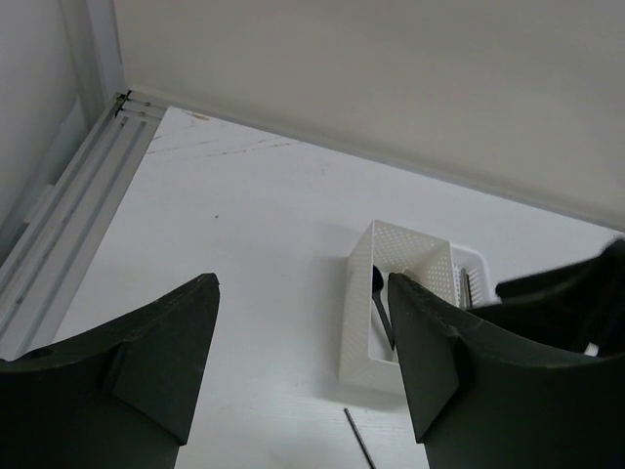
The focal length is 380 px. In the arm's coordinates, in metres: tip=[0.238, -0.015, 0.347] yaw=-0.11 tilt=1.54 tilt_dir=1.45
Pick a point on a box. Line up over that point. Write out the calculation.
Box: at (363, 327)
Going straight down, the gripper lands at: (220, 438)
Error right in the picture ~ 0.141 m
Error up in the picture ~ 0.110 m
Picture right, in the arm's axes = (cos(yaw), sin(yaw)) = (cos(-0.11), sin(-0.11)) = (0.994, -0.110)
Picture up, in the arm's axes = (-sin(yaw), cos(yaw)) = (0.110, 0.994)
Move = error right * picture right + error up * picture up = 0.141 * (0.994, -0.110) + 0.110 * (0.110, 0.994) = (0.152, 0.094) m
Target = tip + move = (0.238, -0.015) + (0.152, 0.094) = (0.390, 0.079) m
Distance to move = sqrt(0.152**2 + 0.094**2) = 0.179 m
Already lined up (within 0.02 m)? 0.179 >= 0.02, so no
